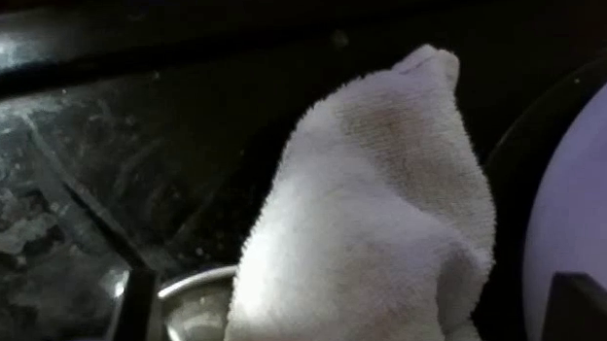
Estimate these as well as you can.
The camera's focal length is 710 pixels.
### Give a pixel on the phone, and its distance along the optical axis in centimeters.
There isn't a phone in this view.

### How far away from the viewer does the white towel at (367,255) sit (centimeters)? Roughly is fine. Reply in plain English.
The distance between the lens and the white towel at (367,255) is 21 centimeters.

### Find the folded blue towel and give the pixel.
There isn't a folded blue towel in this view.

